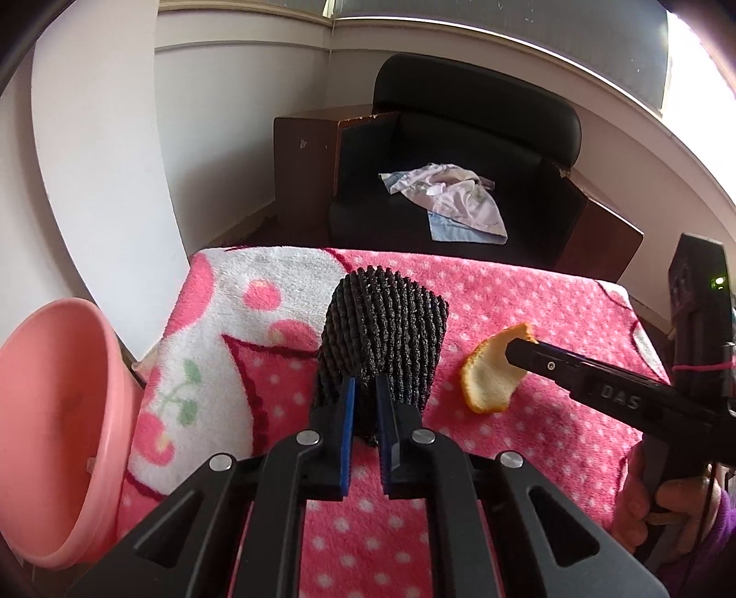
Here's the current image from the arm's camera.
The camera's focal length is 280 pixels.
Prompt: How distant is the spot at x=204, y=425 from the spot at x=356, y=214?
A: 25 centimetres B: 38 centimetres C: 88 centimetres D: 58 centimetres
Response: D

Prompt: How distant is the spot at x=152, y=330 from the spot at x=324, y=109?
A: 132 centimetres B: 78 centimetres
Response: B

Prompt: How distant is the spot at x=214, y=153 from the spot at x=211, y=117?
A: 29 centimetres B: 14 centimetres C: 7 centimetres
Response: B

Prompt: For this image, determine the depth of the spot at x=324, y=109.
A: 10 centimetres B: 35 centimetres C: 67 centimetres D: 19 centimetres
Response: C

Prompt: The spot at x=211, y=117 is how far from the camera?
A: 39 centimetres B: 68 centimetres C: 118 centimetres
Response: B

